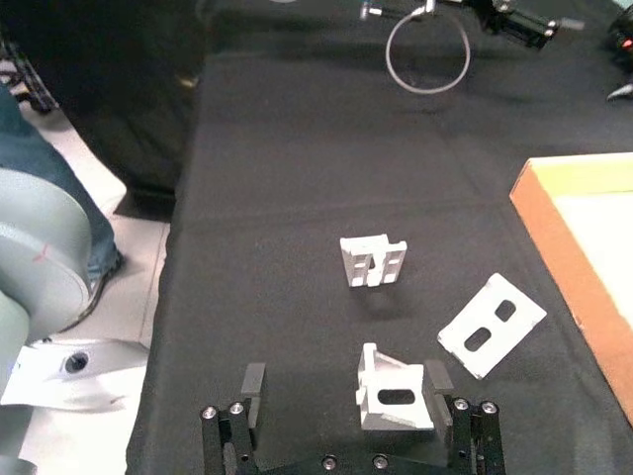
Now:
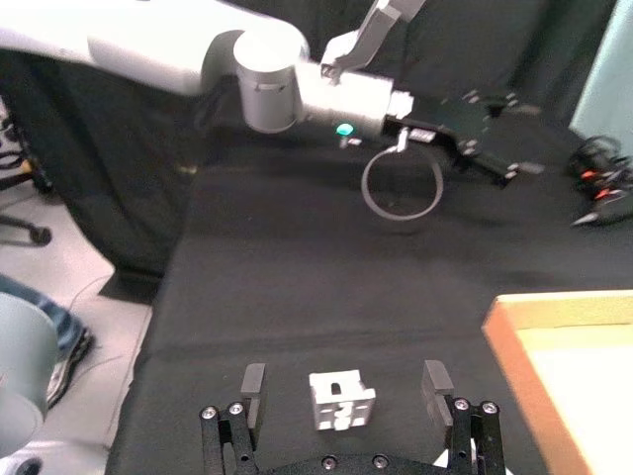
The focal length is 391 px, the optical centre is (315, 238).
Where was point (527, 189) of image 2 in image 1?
[560, 66]
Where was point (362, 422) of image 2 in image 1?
[393, 278]
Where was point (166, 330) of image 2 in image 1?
[194, 206]
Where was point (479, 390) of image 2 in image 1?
[505, 251]
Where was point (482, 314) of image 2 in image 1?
[510, 184]
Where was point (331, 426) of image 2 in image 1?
[364, 282]
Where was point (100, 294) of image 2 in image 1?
[115, 213]
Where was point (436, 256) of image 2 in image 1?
[462, 132]
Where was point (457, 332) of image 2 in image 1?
[484, 200]
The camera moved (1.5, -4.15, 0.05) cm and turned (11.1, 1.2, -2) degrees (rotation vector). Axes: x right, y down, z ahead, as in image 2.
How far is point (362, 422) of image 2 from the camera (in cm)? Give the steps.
Same point in image 1: (393, 278)
Lens distortion: small
With the camera's turn undone = (393, 278) rotated by (-11.1, -1.2, 2) degrees = (385, 359)
Disparity in y = 359 − 422 = -63 px
Pixels from centre = 359 − 238 = 121 px
Depth = (focal length × move down − pixels from centre × move ahead) / disparity = (391 × (-4.15) − 121 × 0.05) / (-63) = (-1622.65 − 6.05) / (-63) = -1628.7 / (-63) = 25.9 cm
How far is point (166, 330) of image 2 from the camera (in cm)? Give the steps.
Same point in image 1: (194, 206)
Lens distortion: small
With the camera's turn undone = (194, 206) rotated by (-11.1, -1.2, 2) degrees = (185, 278)
Disparity in y = 278 − 330 = -52 px
Pixels from centre = 278 − 238 = 40 px
Depth = (focal length × move down − pixels from centre × move ahead) / disparity = (391 × (-4.15) − 40 × 0.05) / (-52) = (-1622.65 − 2) / (-52) = -1624.65 / (-52) = 31.2 cm
